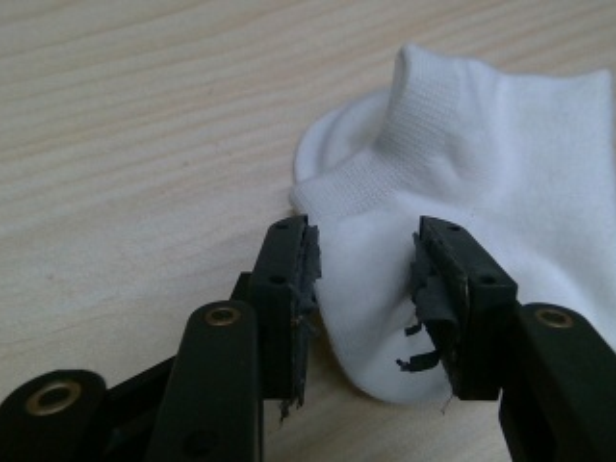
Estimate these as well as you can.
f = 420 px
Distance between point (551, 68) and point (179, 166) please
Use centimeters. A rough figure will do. My estimate is 14 cm.
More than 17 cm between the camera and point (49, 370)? no
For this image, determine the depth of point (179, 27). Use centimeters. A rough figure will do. Point (179, 27) sits about 15 cm away.
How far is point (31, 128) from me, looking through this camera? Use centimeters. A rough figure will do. The depth is 13 cm.
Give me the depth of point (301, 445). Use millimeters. The depth is 103 mm.
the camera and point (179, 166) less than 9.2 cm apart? no
